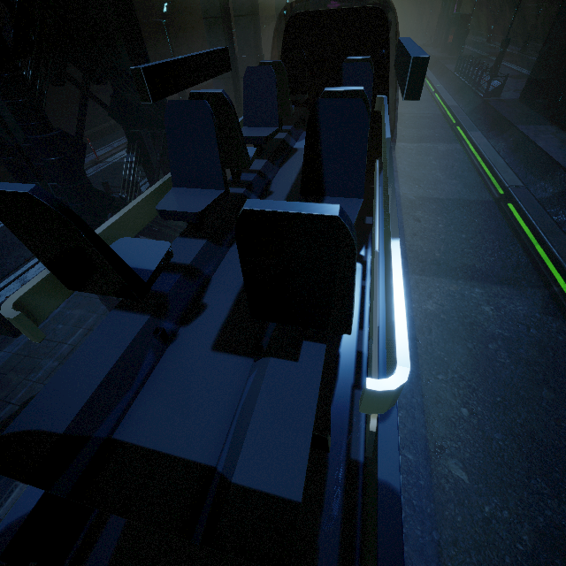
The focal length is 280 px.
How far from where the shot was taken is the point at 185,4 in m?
25.8

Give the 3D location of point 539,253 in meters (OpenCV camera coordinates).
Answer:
(7.63, -0.88, 8.43)

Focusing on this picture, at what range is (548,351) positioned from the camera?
6.30 meters

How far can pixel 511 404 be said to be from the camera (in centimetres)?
552

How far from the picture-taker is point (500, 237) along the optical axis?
372 inches

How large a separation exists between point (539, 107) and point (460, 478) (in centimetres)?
2160

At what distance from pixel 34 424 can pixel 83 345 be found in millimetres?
467

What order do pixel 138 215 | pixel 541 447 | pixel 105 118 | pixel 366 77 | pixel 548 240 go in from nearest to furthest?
1. pixel 138 215
2. pixel 366 77
3. pixel 541 447
4. pixel 548 240
5. pixel 105 118

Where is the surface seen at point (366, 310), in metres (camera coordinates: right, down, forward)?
(1.26, 0.42, 4.27)

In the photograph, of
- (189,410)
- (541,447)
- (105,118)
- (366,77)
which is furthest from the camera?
(105,118)

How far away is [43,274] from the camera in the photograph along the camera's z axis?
1.83 meters

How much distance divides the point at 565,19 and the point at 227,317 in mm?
24506

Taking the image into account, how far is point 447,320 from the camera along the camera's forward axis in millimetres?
7070

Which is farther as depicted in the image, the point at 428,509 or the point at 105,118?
the point at 105,118

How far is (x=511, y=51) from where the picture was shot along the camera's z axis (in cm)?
3503

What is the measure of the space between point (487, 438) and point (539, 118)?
710 inches

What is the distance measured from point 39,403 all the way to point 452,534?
561 cm

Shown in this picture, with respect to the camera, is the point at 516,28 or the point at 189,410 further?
the point at 516,28

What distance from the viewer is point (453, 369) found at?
612 cm

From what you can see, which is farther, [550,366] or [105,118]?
[105,118]

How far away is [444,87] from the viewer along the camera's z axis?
23.5m

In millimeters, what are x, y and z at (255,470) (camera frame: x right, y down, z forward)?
(-121, 809, 1225)

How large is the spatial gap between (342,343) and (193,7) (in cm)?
3663
